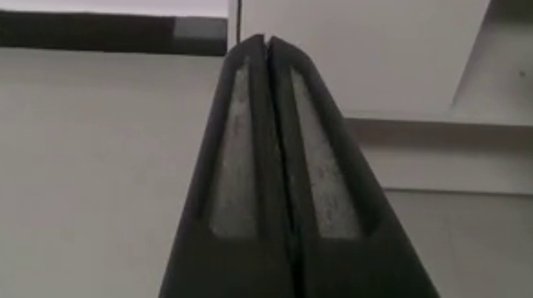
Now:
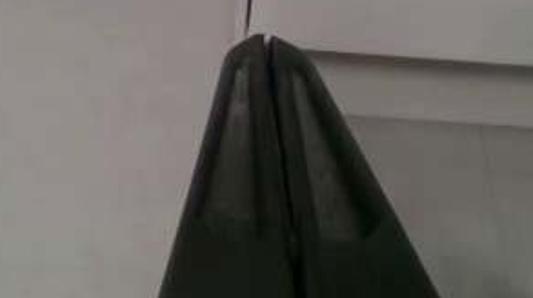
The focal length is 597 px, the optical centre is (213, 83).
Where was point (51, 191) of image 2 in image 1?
[74, 249]
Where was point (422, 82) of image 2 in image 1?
[384, 157]
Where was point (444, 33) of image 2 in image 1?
[386, 95]
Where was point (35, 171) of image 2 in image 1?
[61, 234]
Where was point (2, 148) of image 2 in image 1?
[33, 216]
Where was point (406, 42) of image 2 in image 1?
[359, 105]
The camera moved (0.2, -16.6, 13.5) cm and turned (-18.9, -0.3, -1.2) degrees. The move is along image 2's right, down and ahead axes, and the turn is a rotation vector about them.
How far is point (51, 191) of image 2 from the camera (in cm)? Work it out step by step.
Same point in image 1: (74, 249)
Lens distortion: small
With the camera's turn undone = (74, 249) rotated by (18.9, 0.3, 1.2) degrees = (81, 45)
Parallax in y = 45 − 191 = -146 px
Pixels from centre = 45 − 83 = -38 px
Depth = (focal length × move down − pixels from centre × move ahead) / parallax = (597 × (-16.6) − (-38) × 13.5) / (-146) = (-9910.2 − (-513)) / (-146) = -9397.2 / (-146) = 64.4 cm
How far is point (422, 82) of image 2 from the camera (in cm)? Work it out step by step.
Same point in image 1: (384, 157)
Lens distortion: small
With the camera's turn undone = (384, 157) rotated by (18.9, 0.3, 1.2) degrees = (390, -38)
Parallax in y = -38 − 82 = -120 px
Pixels from centre = -38 − 83 = -121 px
Depth = (focal length × move down − pixels from centre × move ahead) / parallax = (597 × (-16.6) − (-121) × 13.5) / (-120) = (-9910.2 − (-1633.5)) / (-120) = -8276.7 / (-120) = 69.0 cm
